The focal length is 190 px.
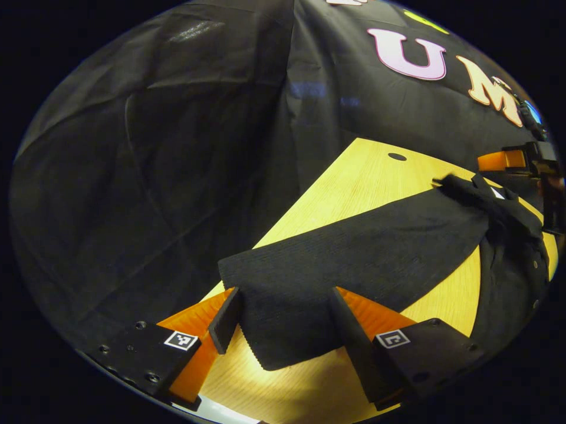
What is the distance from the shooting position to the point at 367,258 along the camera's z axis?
6.35 inches

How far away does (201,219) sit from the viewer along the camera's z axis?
42.0 cm

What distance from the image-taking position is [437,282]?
0.127 metres

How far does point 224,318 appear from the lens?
0.304 feet

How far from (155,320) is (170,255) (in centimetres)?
21.4

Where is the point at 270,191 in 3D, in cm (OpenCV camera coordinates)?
(-4.9, -8.9, 71.3)

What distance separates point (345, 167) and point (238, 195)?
0.323 metres

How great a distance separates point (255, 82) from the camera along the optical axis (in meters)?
0.419

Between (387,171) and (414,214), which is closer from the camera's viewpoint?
(414,214)

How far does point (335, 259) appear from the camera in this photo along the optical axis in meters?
0.164

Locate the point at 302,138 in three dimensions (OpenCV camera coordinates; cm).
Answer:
(8.0, -35.6, 73.3)

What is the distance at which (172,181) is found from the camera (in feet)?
1.046

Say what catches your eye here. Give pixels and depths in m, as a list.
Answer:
- black garment (379,247): 0.171 m
- wooden tabletop (356,176): 0.305 m

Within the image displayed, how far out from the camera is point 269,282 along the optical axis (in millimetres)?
146

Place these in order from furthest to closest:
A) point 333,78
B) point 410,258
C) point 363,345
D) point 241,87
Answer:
point 333,78 > point 241,87 > point 410,258 > point 363,345

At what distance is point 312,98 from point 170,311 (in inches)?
37.38

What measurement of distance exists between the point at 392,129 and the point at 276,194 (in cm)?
54.7

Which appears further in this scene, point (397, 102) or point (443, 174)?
point (397, 102)
